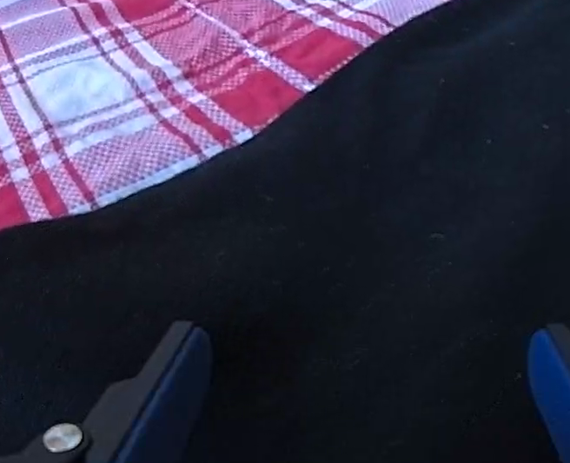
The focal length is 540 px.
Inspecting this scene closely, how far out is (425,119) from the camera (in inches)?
7.01

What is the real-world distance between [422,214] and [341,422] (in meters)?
0.068

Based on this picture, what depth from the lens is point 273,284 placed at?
0.454ft

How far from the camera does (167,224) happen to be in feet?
0.486

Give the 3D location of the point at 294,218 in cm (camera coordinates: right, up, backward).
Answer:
(0.3, 0.4, -15.3)

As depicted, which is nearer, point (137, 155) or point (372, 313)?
point (372, 313)

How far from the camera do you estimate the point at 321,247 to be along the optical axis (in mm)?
147

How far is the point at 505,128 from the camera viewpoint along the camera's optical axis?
0.576 feet

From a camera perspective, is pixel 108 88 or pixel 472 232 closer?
pixel 472 232

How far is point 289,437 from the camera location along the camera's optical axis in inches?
4.51

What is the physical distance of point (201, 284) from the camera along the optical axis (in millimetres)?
136

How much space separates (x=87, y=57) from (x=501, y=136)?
18.5 centimetres

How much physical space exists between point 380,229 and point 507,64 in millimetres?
103

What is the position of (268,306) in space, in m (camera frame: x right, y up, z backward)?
(-0.004, -0.019, -0.134)

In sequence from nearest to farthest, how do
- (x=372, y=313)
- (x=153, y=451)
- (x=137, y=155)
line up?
1. (x=153, y=451)
2. (x=372, y=313)
3. (x=137, y=155)

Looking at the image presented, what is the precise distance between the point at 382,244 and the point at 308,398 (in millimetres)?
49

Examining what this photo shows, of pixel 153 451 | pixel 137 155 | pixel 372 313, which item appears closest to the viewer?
pixel 153 451

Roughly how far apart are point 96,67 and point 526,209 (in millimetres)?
190

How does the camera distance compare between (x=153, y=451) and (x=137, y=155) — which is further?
(x=137, y=155)

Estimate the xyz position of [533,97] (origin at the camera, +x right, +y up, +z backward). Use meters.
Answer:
(0.095, 0.051, -0.185)

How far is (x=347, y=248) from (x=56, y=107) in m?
0.140

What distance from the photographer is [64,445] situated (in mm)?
75

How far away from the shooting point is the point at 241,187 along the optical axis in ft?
0.521
